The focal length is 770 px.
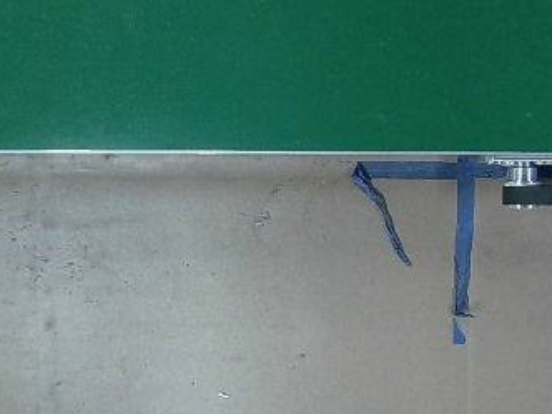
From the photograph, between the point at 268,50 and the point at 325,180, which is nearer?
the point at 268,50

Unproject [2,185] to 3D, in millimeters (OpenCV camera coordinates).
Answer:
(-159, -12, 471)

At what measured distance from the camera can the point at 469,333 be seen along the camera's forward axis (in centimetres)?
44.0

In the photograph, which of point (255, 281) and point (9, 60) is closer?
point (9, 60)

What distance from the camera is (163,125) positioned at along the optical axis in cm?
38.8

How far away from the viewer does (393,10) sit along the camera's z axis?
0.371m

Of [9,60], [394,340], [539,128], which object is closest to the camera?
[539,128]

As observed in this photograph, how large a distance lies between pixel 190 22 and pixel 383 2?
0.307 feet

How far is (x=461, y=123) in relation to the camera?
36.8cm

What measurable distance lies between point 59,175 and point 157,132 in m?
0.106

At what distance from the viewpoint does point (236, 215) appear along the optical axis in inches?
17.91

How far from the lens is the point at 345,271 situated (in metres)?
0.448

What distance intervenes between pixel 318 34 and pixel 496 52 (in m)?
0.086

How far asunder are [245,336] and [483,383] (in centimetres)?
14.2

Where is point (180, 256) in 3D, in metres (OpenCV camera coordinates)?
(-0.056, 0.029, 0.460)

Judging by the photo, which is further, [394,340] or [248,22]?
[394,340]

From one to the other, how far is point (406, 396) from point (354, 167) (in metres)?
0.138

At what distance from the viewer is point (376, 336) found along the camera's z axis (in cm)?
44.7

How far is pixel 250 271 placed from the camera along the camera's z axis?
455 mm

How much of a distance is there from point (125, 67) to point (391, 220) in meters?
0.168

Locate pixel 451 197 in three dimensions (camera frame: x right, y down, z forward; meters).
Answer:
(0.101, -0.006, 0.439)

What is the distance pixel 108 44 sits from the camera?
1.278 feet

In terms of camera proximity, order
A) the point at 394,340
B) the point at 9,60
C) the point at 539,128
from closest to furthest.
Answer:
the point at 539,128 → the point at 9,60 → the point at 394,340
